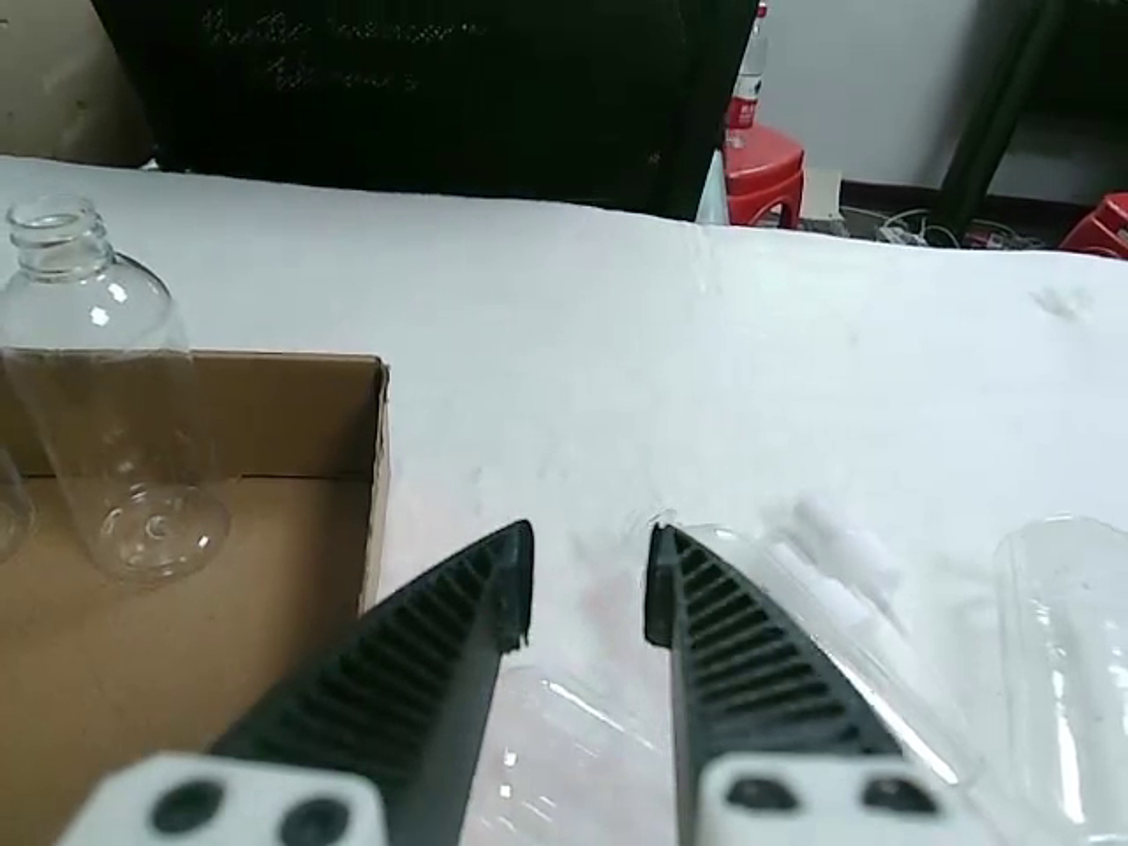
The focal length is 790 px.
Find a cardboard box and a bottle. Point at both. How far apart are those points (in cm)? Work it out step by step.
Cardboard box: pixel (118, 674), depth: about 22.3 cm
Bottle: pixel (99, 369), depth: about 21.9 cm
Gap in the image plane: about 8.5 cm
Depth gap = 22.3 - 21.9 = 0.4 cm
Total distance = sqrt(gap in the image plane^2 + depth gap^2) = sqrt(8.5^2 + 0.4^2) = 8.5 cm
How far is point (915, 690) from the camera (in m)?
0.244
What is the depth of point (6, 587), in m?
0.238
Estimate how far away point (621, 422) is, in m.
0.318
